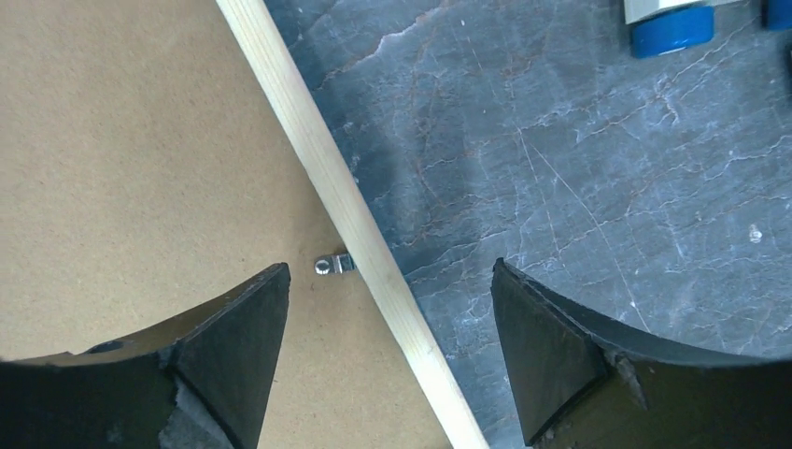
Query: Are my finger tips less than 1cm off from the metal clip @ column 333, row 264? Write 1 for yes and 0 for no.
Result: 0
